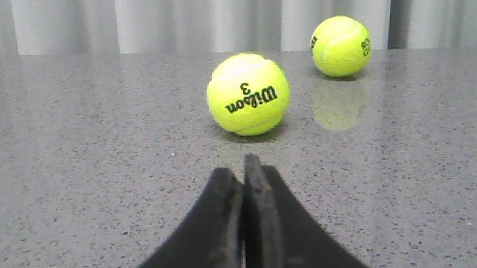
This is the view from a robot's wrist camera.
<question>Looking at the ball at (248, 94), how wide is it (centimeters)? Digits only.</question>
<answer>6.4</answer>
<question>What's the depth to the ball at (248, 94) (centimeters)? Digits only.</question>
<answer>35.8</answer>
